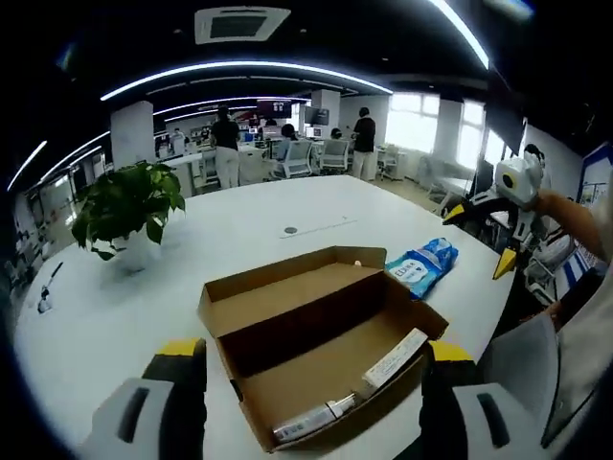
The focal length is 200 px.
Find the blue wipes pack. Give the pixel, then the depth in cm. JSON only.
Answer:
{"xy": [423, 266], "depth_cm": 42.8}

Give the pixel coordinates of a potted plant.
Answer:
(124, 206)

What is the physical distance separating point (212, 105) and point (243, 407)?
6908mm

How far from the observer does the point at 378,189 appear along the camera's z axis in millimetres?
1081

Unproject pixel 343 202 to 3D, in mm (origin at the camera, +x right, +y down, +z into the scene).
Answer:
(117, -204, 848)

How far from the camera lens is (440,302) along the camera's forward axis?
0.392 m

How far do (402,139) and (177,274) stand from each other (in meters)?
5.261

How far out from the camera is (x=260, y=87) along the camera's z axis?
165.69 inches

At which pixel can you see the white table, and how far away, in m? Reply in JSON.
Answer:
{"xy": [192, 249], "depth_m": 0.509}

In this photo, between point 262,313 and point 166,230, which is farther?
point 166,230

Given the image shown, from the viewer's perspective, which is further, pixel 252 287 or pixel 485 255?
pixel 485 255

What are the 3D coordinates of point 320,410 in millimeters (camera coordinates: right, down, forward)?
(5, 199, 193)

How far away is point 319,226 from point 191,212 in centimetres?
54.7

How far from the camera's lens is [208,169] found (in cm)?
246.4

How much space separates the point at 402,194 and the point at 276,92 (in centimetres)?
496.7

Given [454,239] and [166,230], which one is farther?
[454,239]

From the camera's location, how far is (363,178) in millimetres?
3614

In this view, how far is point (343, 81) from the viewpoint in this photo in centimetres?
378.8

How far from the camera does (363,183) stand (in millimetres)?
1165

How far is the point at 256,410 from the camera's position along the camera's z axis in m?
0.202

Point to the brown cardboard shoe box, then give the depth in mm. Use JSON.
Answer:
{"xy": [322, 341], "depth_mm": 311}
